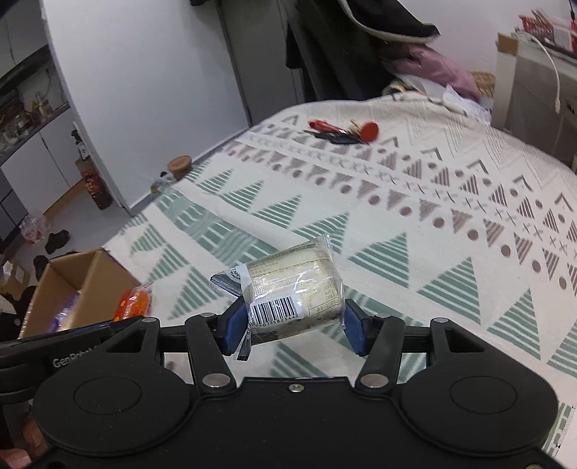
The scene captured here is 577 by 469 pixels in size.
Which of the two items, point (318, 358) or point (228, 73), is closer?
point (318, 358)

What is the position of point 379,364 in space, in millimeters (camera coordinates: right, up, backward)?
(22, -34, -64)

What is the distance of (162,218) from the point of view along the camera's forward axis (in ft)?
1.401

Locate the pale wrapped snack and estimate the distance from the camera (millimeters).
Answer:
[292, 285], 129 millimeters

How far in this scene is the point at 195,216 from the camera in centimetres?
40.9

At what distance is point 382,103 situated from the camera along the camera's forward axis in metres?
0.491

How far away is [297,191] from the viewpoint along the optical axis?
0.393 metres

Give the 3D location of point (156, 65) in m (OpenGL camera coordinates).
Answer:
(-0.698, 0.856, -1.005)

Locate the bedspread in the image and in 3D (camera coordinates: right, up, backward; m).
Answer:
(433, 217), at (0.168, 0.025, -0.300)

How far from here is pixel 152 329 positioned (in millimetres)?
78

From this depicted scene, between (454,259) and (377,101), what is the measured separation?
40.1 centimetres

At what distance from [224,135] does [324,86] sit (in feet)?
3.382

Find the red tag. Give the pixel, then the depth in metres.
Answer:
[369, 131], 0.452 metres

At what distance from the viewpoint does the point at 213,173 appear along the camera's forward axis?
0.485 m

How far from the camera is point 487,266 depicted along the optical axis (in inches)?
9.13

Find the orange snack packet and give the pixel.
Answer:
(132, 305)

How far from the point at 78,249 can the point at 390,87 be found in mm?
1723

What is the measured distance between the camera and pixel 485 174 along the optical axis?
0.331 meters

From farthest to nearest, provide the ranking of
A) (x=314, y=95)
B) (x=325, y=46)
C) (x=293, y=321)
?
(x=314, y=95) > (x=325, y=46) > (x=293, y=321)

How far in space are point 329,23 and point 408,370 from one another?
0.710 metres

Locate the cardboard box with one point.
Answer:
[83, 281]

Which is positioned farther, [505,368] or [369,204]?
[369,204]
